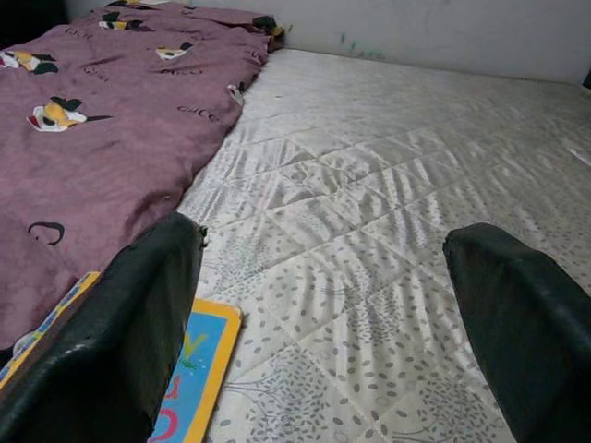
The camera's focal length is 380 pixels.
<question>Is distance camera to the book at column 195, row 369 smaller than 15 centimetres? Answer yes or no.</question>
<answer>No</answer>
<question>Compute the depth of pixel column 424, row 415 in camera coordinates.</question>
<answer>Approximately 31.5 centimetres</answer>
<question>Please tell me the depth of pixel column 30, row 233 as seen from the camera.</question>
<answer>Approximately 39.8 centimetres</answer>
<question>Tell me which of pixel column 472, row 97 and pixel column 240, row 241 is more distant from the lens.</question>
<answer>Pixel column 472, row 97</answer>
